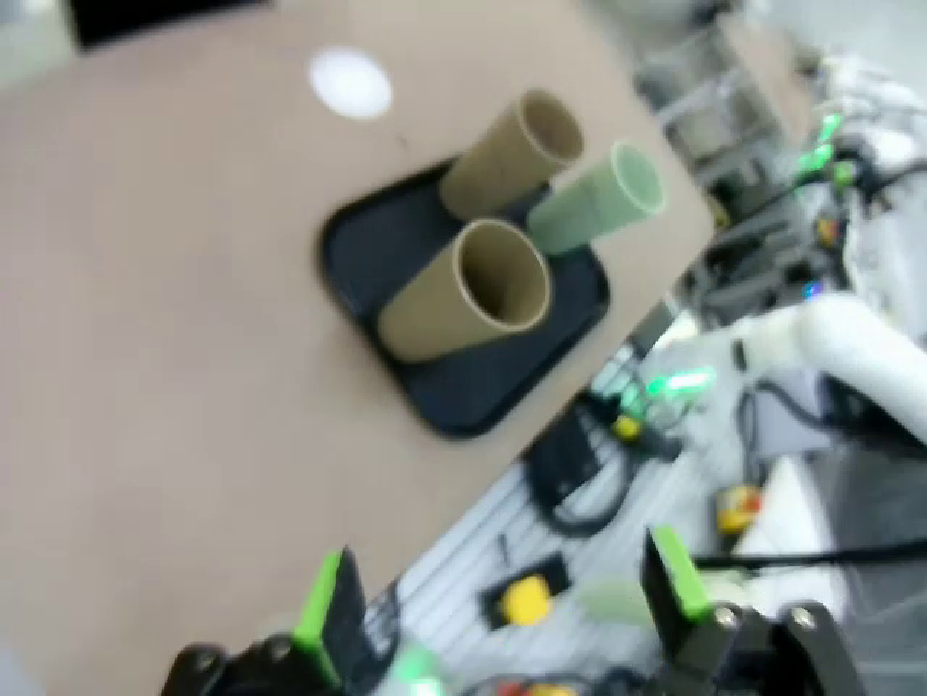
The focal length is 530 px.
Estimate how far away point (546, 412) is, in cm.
58.4
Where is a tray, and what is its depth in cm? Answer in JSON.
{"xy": [465, 390], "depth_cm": 53.0}
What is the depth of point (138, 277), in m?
0.381
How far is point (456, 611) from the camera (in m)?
0.625
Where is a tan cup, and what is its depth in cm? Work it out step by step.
Pixel: (468, 311)
Endpoints: (429, 264), (500, 337)
Size in the image = sqrt((500 - 429)^2 + (337 - 264)^2) = 102 px
Physical size ≈ 7.7 cm
Depth = focal length * physical size / size in the image = 530 * 7.7 / 102 = 40.0 cm
